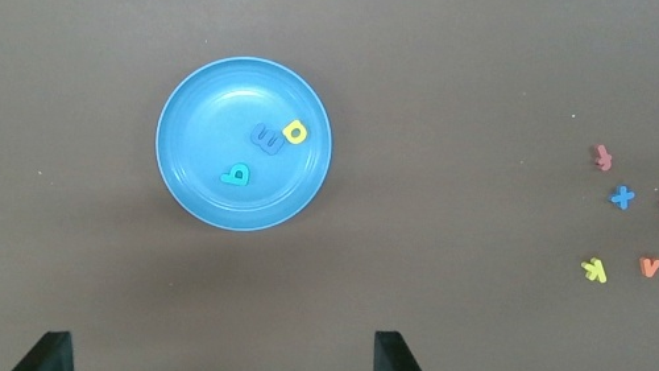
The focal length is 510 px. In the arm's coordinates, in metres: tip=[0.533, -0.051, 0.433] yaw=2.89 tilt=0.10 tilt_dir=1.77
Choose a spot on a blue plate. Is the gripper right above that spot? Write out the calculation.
Blue plate: pixel (240, 173)
Going straight down, the gripper lands at: (232, 138)
Error right in the picture ≈ 0.008 m
Error up in the picture ≈ -0.041 m
Picture right, in the arm's axes = (cos(yaw), sin(yaw)) = (cos(2.89), sin(2.89)) = (-0.969, 0.249)
Picture up, in the arm's axes = (-sin(yaw), cos(yaw)) = (-0.249, -0.969)
Move = error right × picture right + error up × picture up = 0.008 × (-0.969, 0.249) + (-0.041) × (-0.249, -0.969) = (0.002, 0.042) m
Target = tip + move = (0.533, -0.051) + (0.002, 0.042) = (0.535, -0.009) m
Length of the move = √(0.002² + 0.042²) = 0.042 m
Lined up (within 0.02 m)? 0.042 ≥ 0.02, so no
